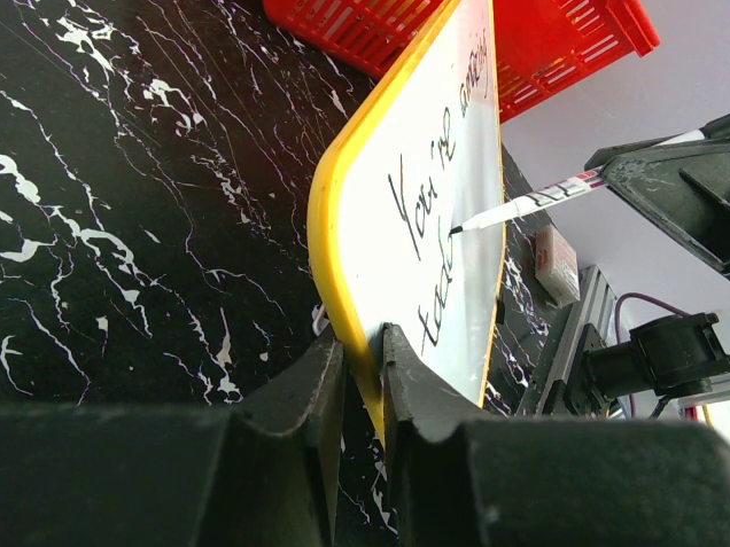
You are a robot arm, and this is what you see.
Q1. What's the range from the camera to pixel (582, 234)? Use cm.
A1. About 79.7 centimetres from the camera.

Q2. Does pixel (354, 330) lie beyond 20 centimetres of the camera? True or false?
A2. False

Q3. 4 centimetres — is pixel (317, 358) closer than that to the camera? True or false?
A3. False

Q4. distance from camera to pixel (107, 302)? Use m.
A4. Roughly 0.224 metres from the viewpoint.

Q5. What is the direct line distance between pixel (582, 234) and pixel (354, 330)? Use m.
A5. Estimated: 0.785 metres.

